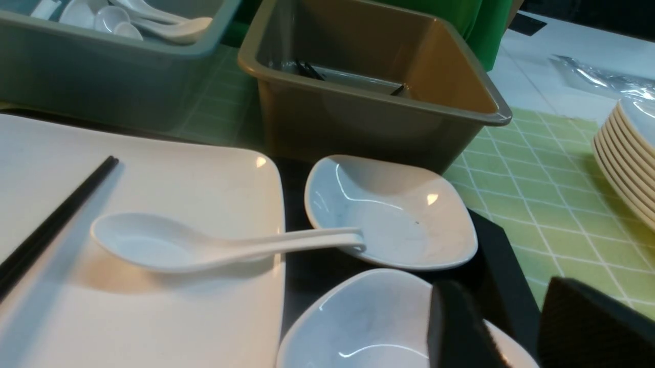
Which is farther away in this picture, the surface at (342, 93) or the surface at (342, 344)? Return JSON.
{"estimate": "surface at (342, 93)"}

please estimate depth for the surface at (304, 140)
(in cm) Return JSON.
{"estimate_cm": 41.5}

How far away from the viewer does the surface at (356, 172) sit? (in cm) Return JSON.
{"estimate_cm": 38.9}

